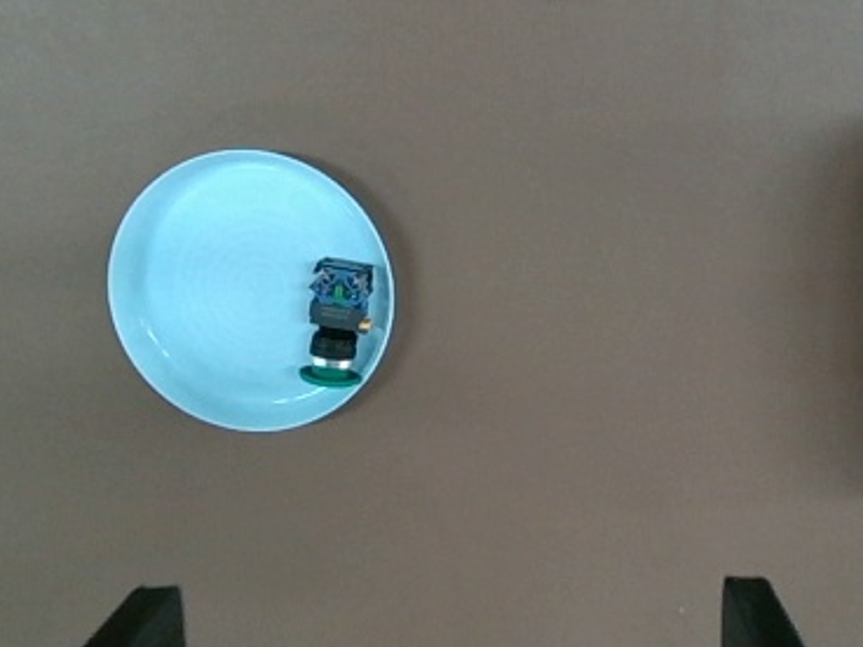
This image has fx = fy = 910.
Is the blue plate located at (216, 268) narrow enough to fit in the gripper, which opens to 10 cm? (Y/N)
Answer:
N
hey, quick one: which side does the blue plate located at (216, 268) need to scoot toward to be centred horizontally in the picture?
Answer:
right
